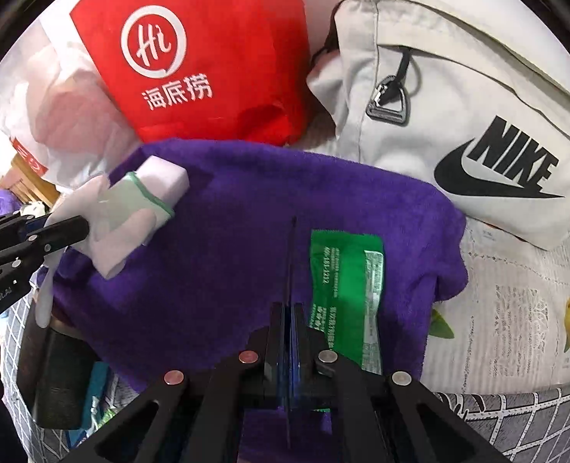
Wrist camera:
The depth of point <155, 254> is 7.6 in.
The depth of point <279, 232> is 7.3 in.
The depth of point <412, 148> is 6.0 in.
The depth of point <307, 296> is 6.1 in.
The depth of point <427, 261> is 5.0 in.
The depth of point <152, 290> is 6.9 in.
